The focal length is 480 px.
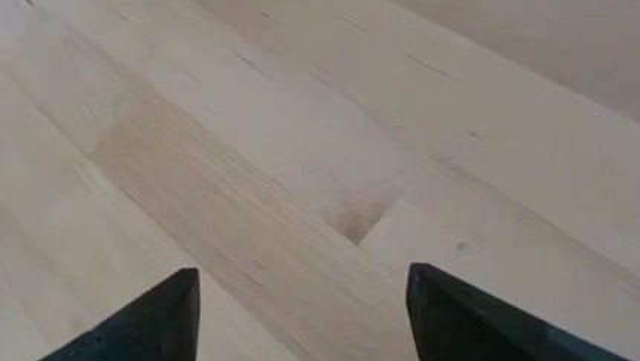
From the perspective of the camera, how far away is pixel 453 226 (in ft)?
0.593

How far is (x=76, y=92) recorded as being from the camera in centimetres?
23.8

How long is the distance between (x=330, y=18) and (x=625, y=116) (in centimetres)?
12.1

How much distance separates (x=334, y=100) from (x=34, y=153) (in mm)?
153

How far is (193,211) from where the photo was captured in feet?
0.664

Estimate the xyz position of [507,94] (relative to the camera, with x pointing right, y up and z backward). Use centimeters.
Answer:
(7.0, 3.2, -19.5)

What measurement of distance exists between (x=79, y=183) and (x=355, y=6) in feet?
0.499

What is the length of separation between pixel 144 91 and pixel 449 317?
191mm

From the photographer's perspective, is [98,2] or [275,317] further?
[98,2]

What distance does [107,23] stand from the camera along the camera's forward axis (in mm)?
250

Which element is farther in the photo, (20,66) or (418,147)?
(20,66)

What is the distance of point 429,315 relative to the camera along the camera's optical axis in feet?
0.317

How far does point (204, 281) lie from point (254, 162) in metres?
0.054

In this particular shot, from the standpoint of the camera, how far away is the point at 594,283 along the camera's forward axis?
0.166 m

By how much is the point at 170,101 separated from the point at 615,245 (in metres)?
0.187

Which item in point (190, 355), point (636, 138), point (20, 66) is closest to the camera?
point (190, 355)

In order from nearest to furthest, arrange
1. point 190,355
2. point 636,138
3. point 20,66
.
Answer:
point 190,355 → point 636,138 → point 20,66

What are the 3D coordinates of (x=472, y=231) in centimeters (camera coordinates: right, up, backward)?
(5.4, -1.8, -17.9)

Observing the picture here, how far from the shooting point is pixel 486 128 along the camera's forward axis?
19.2cm

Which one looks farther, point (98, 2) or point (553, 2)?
point (98, 2)

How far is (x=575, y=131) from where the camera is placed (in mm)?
185

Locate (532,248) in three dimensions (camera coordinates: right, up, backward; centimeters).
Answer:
(7.2, -2.4, -17.3)

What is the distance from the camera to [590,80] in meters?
0.191
